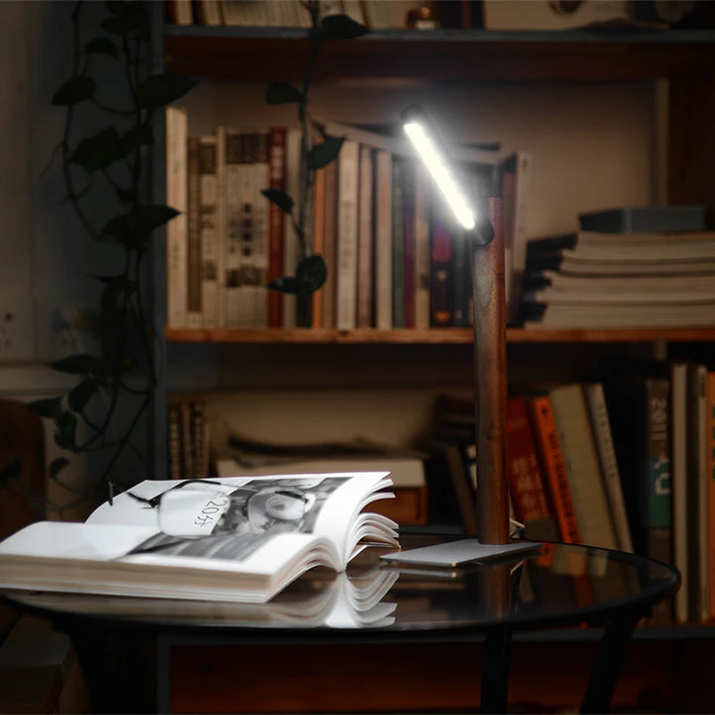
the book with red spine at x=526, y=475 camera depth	1.80 m
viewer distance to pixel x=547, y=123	2.05 m
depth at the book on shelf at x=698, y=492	1.81 m
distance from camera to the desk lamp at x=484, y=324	1.33 m
